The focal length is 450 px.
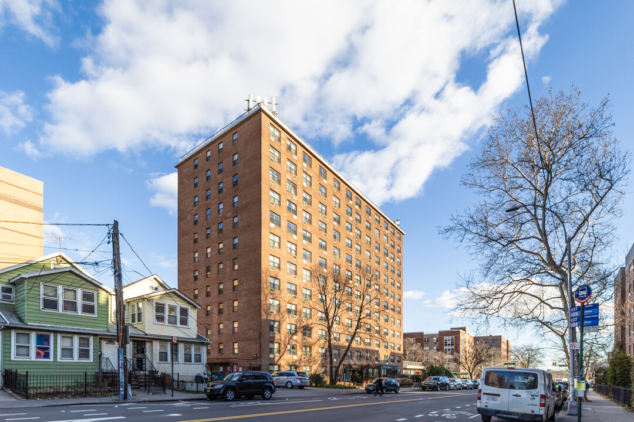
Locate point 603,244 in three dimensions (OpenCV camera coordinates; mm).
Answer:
(15791, 1830, 24766)

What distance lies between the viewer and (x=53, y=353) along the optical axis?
26.8m

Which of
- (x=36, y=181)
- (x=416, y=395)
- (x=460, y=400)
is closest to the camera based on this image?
(x=460, y=400)

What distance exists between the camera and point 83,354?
2852 centimetres

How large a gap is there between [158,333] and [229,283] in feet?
57.7

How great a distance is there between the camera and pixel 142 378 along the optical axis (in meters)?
29.9

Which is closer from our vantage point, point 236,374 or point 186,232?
point 236,374

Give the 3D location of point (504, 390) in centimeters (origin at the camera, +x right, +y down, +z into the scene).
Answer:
(633, 606, 1516)

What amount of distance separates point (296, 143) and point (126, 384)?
132ft

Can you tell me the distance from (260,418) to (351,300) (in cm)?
4631

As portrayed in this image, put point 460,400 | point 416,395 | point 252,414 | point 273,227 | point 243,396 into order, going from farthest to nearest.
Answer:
point 273,227
point 416,395
point 460,400
point 243,396
point 252,414

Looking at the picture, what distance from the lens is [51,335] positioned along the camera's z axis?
26969mm

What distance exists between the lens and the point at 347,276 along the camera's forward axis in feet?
219

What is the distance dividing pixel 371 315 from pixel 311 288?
20498 millimetres

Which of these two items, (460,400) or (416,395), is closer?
(460,400)

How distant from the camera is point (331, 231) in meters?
64.4

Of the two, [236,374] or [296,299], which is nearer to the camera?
[236,374]

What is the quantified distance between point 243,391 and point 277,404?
3683 millimetres

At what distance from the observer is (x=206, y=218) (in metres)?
56.9

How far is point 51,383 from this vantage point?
2573cm

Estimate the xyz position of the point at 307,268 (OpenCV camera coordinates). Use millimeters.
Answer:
(-1161, 7300, 57250)

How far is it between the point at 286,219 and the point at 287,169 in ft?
21.1

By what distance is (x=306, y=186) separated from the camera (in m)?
59.2
